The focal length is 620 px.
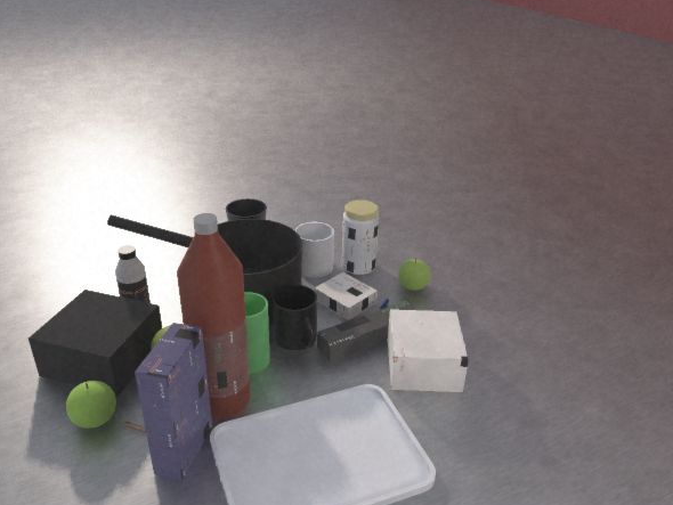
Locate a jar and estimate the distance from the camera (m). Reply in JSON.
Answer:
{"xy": [359, 237], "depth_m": 1.202}

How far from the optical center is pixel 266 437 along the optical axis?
0.882 meters

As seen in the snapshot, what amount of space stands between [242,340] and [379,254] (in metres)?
0.518

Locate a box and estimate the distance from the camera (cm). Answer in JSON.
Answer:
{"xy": [357, 333], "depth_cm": 103.9}

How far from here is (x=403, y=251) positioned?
133.8 cm

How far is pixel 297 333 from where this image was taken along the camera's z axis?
1.032 m

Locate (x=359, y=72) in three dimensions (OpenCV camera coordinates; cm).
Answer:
(9.7, -74.9, 256.6)

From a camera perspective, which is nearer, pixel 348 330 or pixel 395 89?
pixel 348 330

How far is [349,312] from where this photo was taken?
1116 millimetres

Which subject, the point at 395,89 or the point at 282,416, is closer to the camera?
the point at 282,416

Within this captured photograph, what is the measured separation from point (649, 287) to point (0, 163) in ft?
5.384

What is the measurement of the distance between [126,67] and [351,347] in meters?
1.991

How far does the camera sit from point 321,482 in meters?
0.819

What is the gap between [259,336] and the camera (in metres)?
0.968

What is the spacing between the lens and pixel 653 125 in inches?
81.53

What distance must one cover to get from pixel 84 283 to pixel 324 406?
57.1 cm

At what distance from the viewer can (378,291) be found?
1.206 meters

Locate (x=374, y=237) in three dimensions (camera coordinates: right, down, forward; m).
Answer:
(0.075, -0.029, 1.217)
